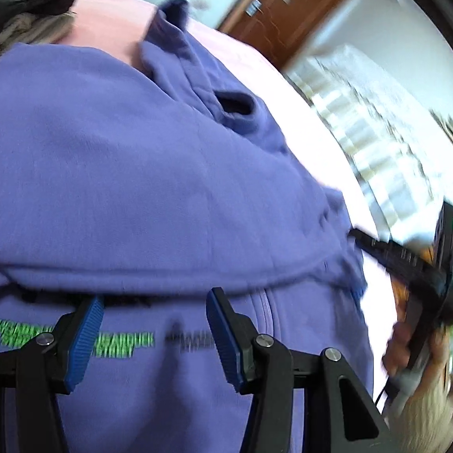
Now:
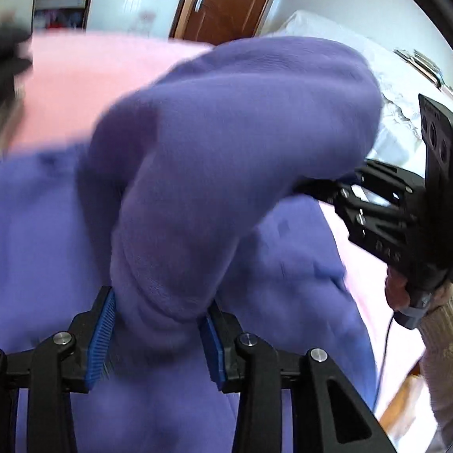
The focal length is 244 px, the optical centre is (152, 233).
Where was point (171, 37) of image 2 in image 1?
[217, 29]
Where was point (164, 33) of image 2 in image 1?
[211, 24]
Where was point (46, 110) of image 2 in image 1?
[92, 36]
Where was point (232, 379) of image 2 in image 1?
on the gripper
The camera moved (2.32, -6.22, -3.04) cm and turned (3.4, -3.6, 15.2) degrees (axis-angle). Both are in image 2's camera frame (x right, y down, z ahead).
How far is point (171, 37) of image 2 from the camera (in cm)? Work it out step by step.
In image 1: (217, 29)
Lens distortion: too large to triangulate
Depth: about 158.1 cm
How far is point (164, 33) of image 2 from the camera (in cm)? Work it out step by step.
In image 1: (211, 24)
Lens distortion: too large to triangulate
Depth: about 153.2 cm
